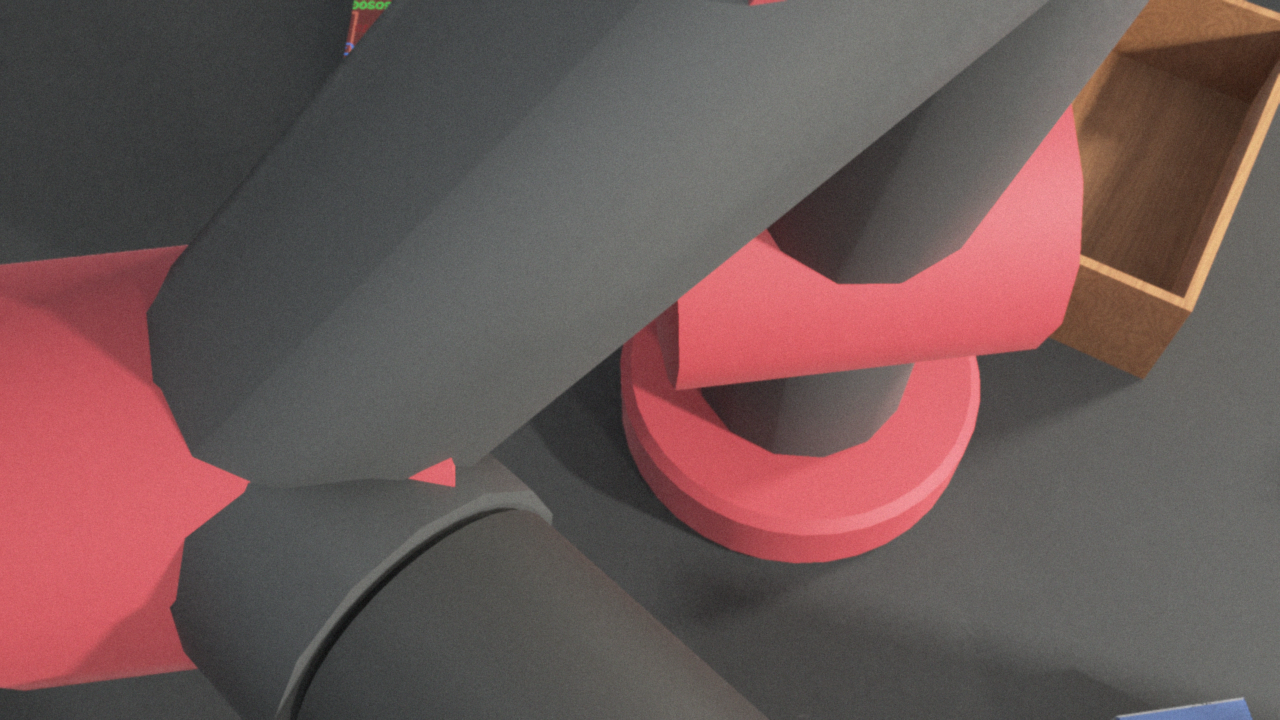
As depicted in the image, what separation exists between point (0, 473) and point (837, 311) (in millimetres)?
210

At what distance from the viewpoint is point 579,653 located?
239 millimetres

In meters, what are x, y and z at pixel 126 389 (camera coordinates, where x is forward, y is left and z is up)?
(0.258, 0.106, -0.006)

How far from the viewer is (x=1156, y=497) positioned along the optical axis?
480 mm

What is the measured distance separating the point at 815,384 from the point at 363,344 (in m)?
0.204

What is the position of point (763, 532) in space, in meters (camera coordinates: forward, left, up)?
(0.443, -0.044, -0.061)

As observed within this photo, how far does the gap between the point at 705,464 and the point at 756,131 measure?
263mm

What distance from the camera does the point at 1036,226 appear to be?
339 mm

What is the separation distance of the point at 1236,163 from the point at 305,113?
0.414m

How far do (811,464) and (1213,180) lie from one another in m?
0.249

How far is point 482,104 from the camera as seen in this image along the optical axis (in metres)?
0.203

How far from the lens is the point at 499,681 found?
234 mm

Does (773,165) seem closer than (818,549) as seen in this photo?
Yes

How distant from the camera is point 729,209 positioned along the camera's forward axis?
210mm

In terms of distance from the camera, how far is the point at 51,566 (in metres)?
0.259

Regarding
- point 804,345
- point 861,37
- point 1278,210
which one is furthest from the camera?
point 1278,210

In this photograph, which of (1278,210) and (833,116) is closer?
(833,116)

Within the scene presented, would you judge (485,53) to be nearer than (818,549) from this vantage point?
Yes

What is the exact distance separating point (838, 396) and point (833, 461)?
47 millimetres

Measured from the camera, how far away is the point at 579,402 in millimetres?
501

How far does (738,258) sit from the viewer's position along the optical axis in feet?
1.097

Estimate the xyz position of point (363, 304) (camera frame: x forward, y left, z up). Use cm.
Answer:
(22.6, 5.0, 1.0)

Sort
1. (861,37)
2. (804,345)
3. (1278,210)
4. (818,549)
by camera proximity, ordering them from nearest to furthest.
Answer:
(861,37) → (804,345) → (818,549) → (1278,210)
